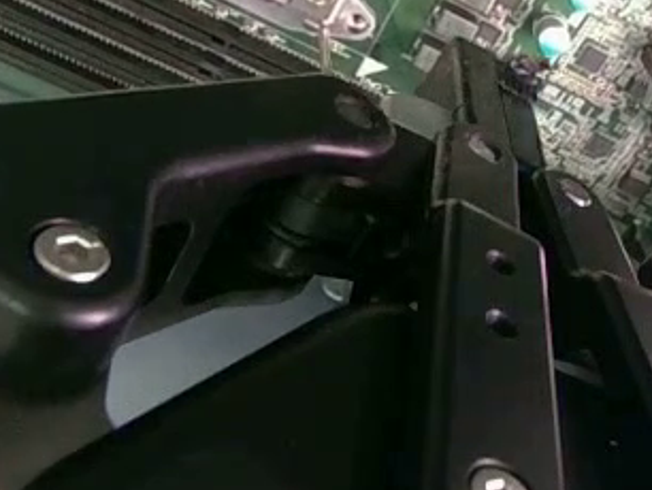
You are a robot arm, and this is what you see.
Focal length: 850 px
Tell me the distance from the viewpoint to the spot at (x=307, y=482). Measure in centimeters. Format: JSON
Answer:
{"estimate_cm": 6.9}
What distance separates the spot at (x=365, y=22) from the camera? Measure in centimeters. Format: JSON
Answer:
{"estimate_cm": 21.3}
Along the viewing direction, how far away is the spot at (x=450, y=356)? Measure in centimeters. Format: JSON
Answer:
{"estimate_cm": 7.6}
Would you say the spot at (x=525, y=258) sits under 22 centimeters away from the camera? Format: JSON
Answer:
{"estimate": true}
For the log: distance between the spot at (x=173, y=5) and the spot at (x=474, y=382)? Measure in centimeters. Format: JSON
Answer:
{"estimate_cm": 16.6}
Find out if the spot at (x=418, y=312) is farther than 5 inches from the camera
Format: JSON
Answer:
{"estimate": false}
